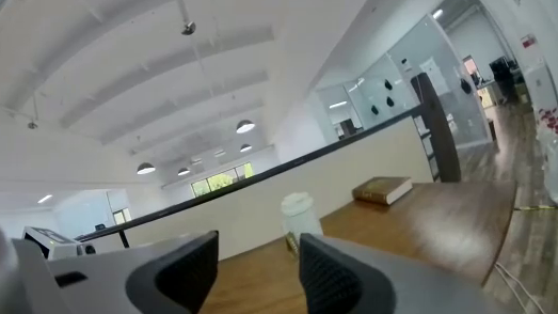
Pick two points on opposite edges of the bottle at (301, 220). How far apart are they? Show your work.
True span ≈ 8.3 cm
Endpoints: (284, 226), (316, 216)
Span in pixels = √((316 − 284)² + (226 − 216)²) = 34 px
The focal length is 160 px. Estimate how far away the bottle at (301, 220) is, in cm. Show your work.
Depth = focal length × true span ÷ span in pixels = 160 × 8.3 ÷ 34 = 39.1 cm
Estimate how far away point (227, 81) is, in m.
4.074
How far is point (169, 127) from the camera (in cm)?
470.1
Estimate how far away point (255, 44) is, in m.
3.188
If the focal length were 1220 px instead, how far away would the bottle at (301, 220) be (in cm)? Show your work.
Depth = focal length × true span ÷ span in pixels = 1220 × 8.3 ÷ 34 = 297.8 cm
